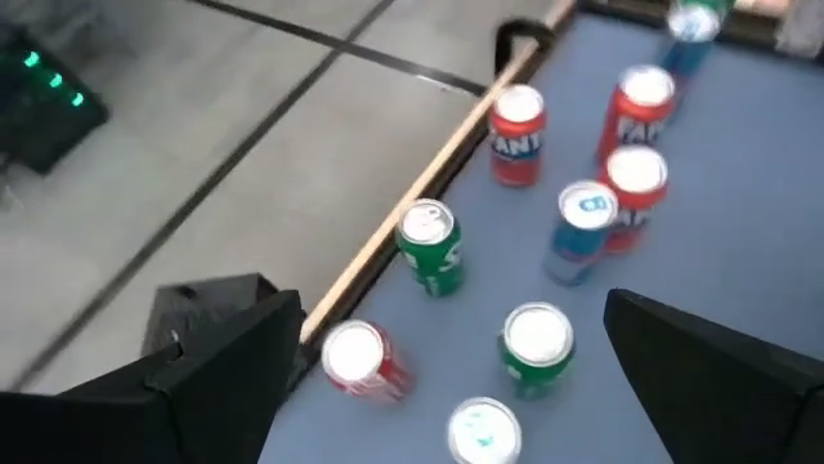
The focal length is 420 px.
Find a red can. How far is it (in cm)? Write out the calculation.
Position in the image: (358, 358)
Opposite edges: (333, 382), (391, 349)
Size in the image = sqrt((391 - 333)^2 + (382 - 349)^2) = 67 px
Actual size: about 5.9 cm
Distance from the camera = focal length * actual size / size in the image = 420 * 5.9 / 67 = 37.0 cm
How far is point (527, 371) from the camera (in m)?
0.351
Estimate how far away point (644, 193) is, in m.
0.395
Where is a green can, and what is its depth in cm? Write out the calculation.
Position in the image: (431, 245)
Opposite edges: (399, 248), (459, 246)
Size in the image = sqrt((459 - 399)^2 + (248 - 246)^2) = 60 px
Actual size: about 6.1 cm
Distance from the camera = focal length * actual size / size in the image = 420 * 6.1 / 60 = 42.7 cm
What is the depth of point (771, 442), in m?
0.063
